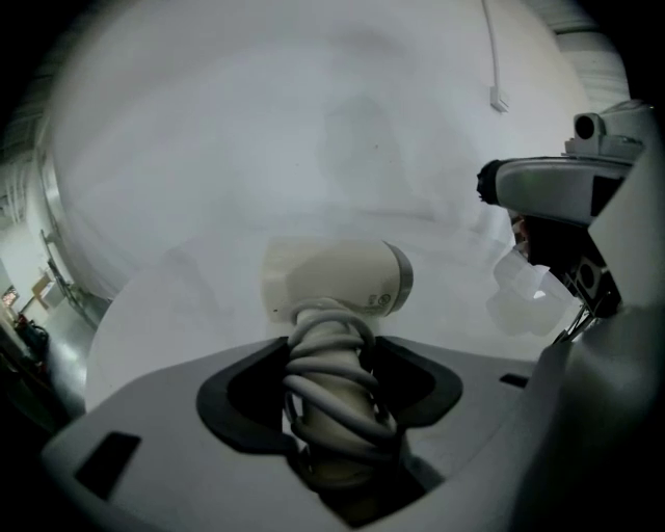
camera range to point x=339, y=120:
371 mm
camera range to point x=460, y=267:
389 mm
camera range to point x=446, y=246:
453 mm
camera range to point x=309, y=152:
422 mm
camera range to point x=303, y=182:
472 mm
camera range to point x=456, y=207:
527 mm
